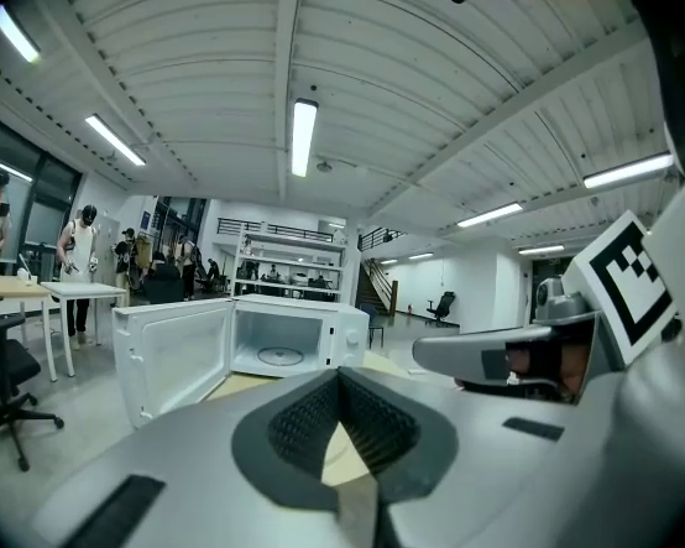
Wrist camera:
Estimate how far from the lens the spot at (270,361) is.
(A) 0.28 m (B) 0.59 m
(B)

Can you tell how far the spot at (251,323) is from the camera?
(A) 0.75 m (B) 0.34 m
(A)

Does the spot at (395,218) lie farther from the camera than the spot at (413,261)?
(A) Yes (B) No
(B)

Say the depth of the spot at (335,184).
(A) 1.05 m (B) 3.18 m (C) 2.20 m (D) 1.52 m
(B)

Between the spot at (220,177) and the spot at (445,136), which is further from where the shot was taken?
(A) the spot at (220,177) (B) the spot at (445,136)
(A)

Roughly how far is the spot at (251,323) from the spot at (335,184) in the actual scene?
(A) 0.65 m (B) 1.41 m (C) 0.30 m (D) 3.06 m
(D)

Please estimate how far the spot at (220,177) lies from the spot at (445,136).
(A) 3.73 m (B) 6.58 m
(A)

